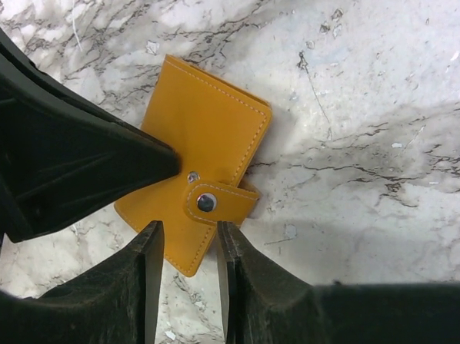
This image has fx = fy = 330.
lateral move to align with the silver snap at (207, 201): Right 0.007 m.
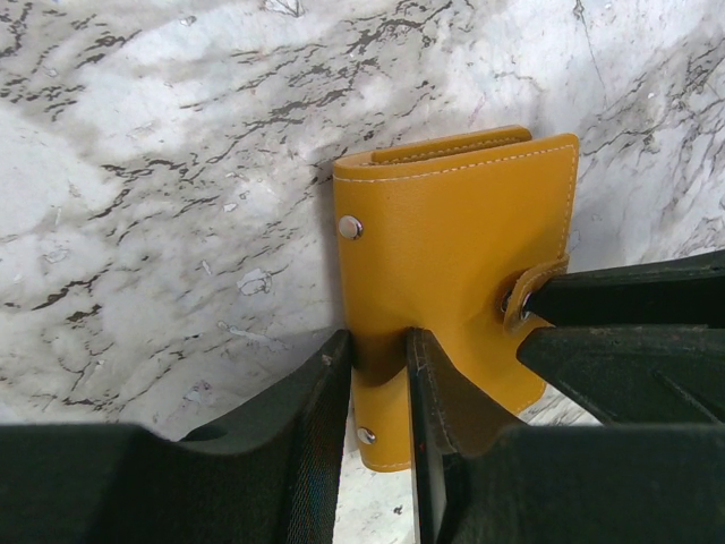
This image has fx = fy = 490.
lateral move to align with the silver snap at (350, 227): Left 0.006 m.
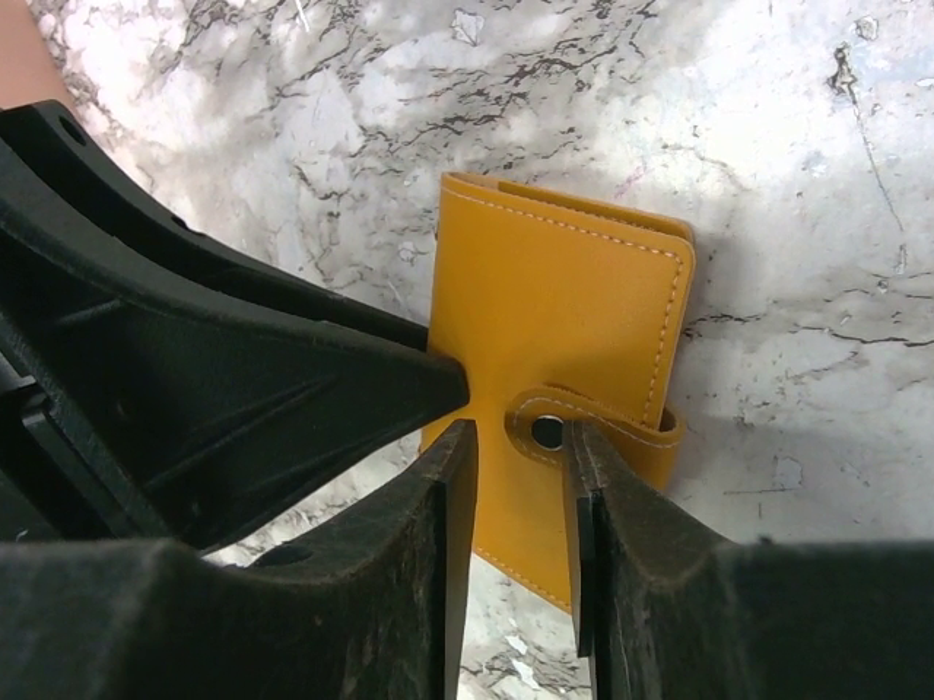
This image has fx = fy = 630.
lateral move to align with the card holder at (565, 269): Right 0.011 m.
